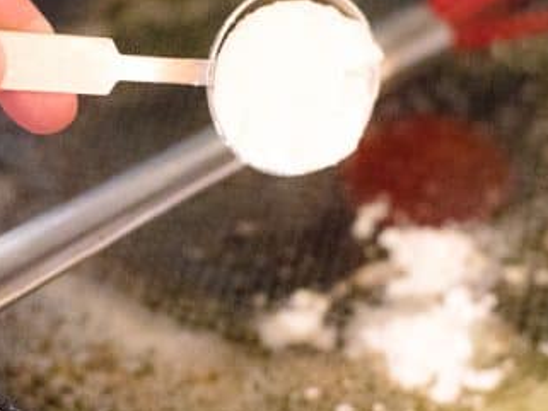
From the camera, how far is pixel (161,355) (m)? Roughly is fine. Answer: 0.44
From the camera, how far is the white flour in spoon (m)? Roughly is fine. Answer: 0.40
From the camera, how far is the measuring spoon handle (m)? Roughly is fine. Answer: 0.38
From the camera, how far is pixel (183,384) (m)? Roughly is fine. Answer: 0.43
From the camera, how far is pixel (495,103) (m)? Roughly is fine. Answer: 0.50
